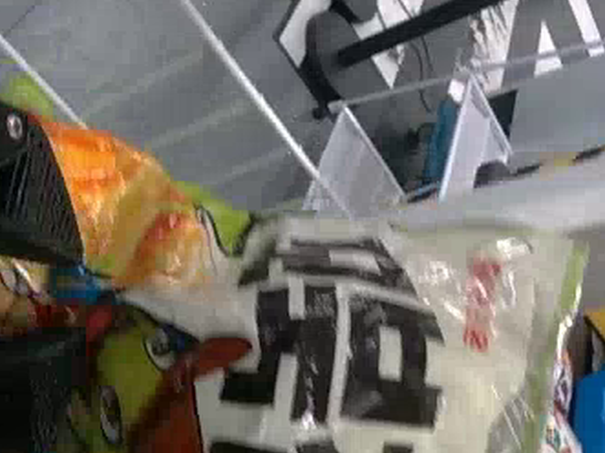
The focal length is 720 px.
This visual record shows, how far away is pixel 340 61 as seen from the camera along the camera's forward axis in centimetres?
233.4

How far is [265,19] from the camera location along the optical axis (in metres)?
2.12

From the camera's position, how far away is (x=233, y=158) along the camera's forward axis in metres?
1.92

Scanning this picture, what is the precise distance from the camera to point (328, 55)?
7.543 feet

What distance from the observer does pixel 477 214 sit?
246 millimetres

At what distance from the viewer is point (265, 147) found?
2040 mm
